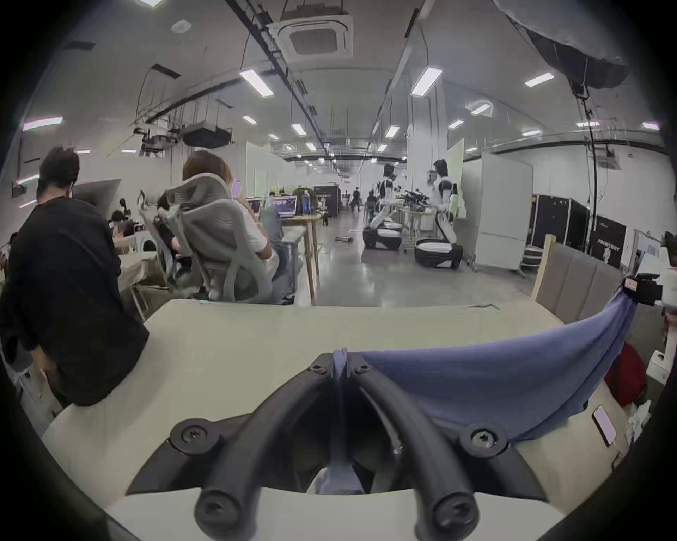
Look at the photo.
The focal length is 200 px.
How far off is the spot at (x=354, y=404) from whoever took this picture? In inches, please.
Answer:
3.3 in.
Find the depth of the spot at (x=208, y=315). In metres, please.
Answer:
0.686 m.
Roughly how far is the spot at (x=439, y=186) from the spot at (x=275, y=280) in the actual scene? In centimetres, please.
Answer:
243.1 cm.
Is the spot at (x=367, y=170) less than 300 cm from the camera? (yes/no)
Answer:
No.
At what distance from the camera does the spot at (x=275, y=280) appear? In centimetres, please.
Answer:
102.1 cm.
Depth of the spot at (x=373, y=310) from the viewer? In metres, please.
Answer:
0.767 m.
